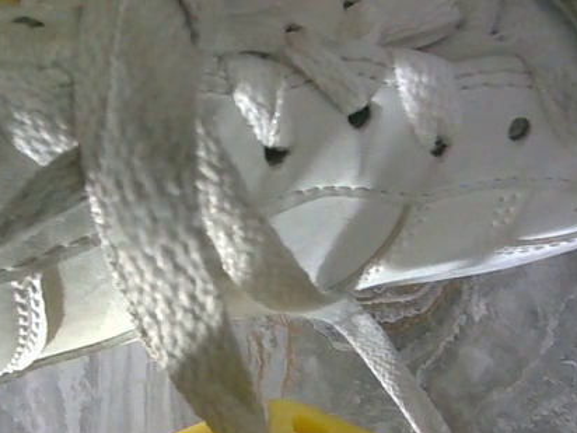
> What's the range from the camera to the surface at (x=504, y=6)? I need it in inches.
About 3.6 inches.
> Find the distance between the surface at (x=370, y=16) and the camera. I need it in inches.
About 3.3 inches.
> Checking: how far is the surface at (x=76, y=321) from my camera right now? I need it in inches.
About 3.0 inches.
